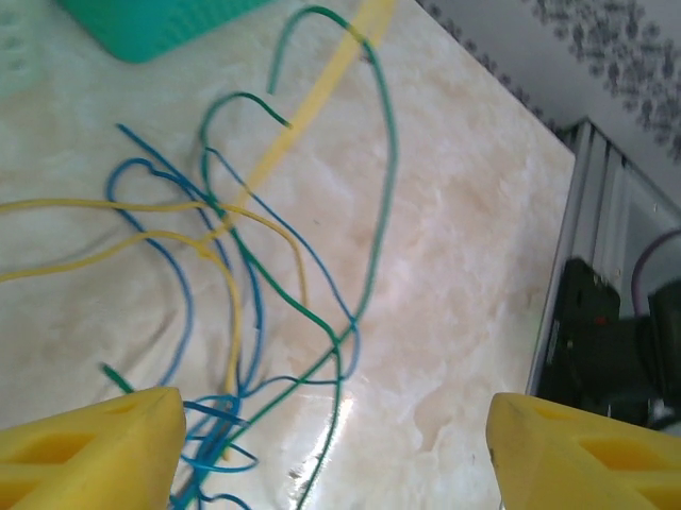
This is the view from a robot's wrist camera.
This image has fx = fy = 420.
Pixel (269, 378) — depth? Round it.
23 centimetres.
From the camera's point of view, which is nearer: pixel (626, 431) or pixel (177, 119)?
Pixel (626, 431), by the look of it.
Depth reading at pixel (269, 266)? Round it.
Somewhere near 26 centimetres.
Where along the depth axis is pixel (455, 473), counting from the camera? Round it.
Estimated at 27 centimetres.
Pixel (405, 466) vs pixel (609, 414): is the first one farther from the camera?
no
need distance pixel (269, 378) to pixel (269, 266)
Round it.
Looks like 7 centimetres.
